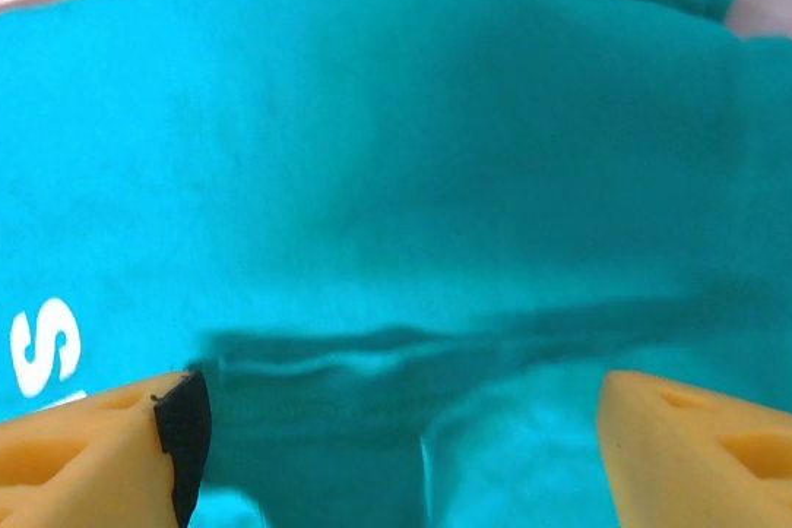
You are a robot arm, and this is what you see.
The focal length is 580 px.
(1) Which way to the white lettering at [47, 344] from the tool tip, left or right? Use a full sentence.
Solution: To reach the white lettering at [47, 344], the hand has to go left.
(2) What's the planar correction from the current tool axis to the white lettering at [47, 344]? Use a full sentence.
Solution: To line the gripper up with the white lettering at [47, 344] in its own frame, it should move 11.5 cm to the left and 5.6 cm down.
